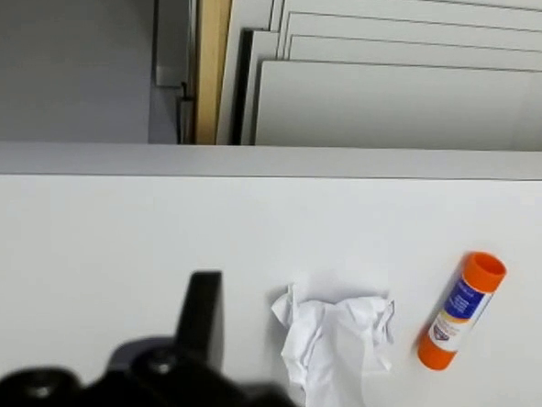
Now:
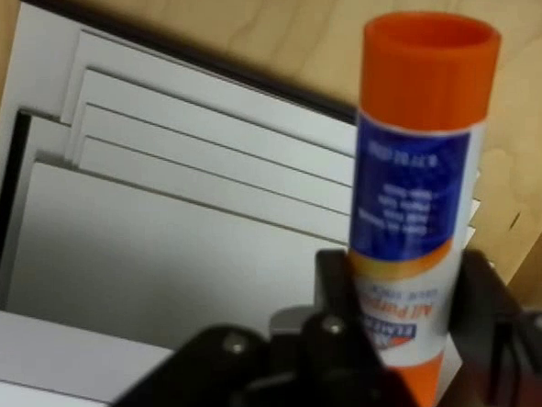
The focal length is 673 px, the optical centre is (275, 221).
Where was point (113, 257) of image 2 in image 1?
[319, 117]
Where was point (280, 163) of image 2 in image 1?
[421, 21]
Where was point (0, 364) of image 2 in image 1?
[313, 170]
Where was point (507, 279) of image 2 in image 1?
out of view
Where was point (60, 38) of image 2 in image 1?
out of view
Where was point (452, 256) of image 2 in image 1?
moved
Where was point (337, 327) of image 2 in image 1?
on the gripper
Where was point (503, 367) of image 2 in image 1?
on the gripper
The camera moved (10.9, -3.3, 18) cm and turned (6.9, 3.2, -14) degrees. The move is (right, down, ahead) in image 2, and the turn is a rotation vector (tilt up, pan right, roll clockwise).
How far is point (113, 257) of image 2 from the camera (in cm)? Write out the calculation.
Match in image 1: (319, 117)
Lens distortion: small
With the camera's turn undone = (319, 117) rotated by (-6.9, -3.2, 14) degrees = (295, 207)
Parallax in x = 295 − 113 = 182 px
Pixels from centre = 295 − 275 = 20 px
Depth = (focal length × move right − pixels from centre × move ahead) ÷ parallax = (673 × 10.9 − 20 × 18) ÷ 182 = (7335.7 − 360) ÷ 182 = 6975.7 ÷ 182 = 38.3 cm
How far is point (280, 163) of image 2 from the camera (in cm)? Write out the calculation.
Match in image 1: (421, 21)
Lens distortion: small
With the camera's turn undone = (421, 21) rotated by (-6.9, -3.2, 14) degrees = (412, 142)
Parallax in x = 412 − 280 = 132 px
Pixels from centre = 412 − 275 = 137 px
Depth = (focal length × move right − pixels from centre × move ahead) ÷ parallax = (673 × 10.9 − 137 × 18) ÷ 132 = (7335.7 − 2466) ÷ 132 = 4869.7 ÷ 132 = 36.9 cm
